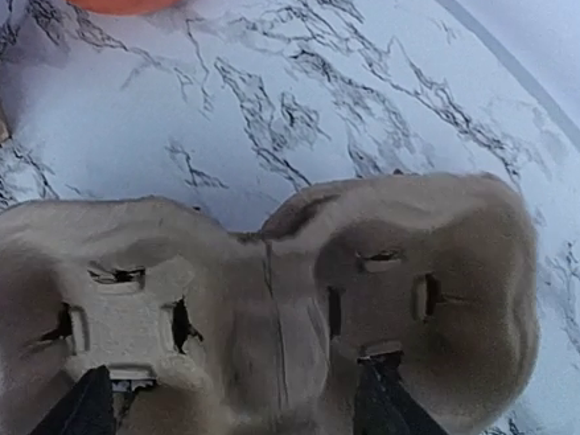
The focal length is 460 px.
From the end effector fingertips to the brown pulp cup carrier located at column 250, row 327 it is 54 mm.
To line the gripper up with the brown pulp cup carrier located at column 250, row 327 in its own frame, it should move 6 mm to the right and 27 mm down.
